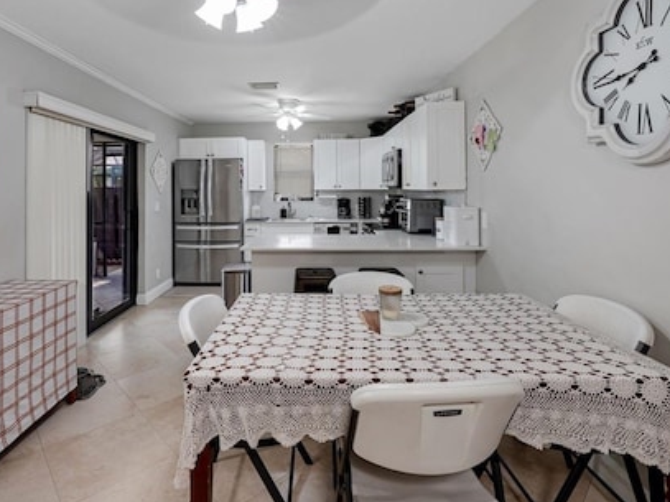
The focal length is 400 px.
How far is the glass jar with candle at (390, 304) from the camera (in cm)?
166.1
